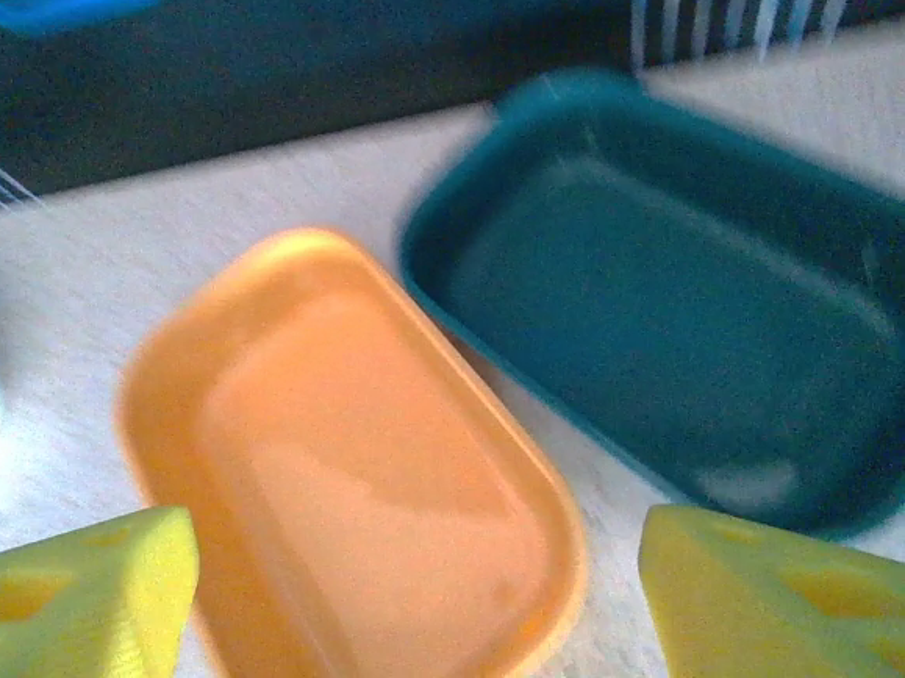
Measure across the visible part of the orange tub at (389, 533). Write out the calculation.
Physical size ≈ 16.2 cm
Opposite edges: (201, 618), (481, 382)
Size in pixels = √((481 - 201)² + (618 - 382)²) = 366 px
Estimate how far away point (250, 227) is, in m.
0.441
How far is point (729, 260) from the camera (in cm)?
32.7
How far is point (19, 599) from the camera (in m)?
0.072
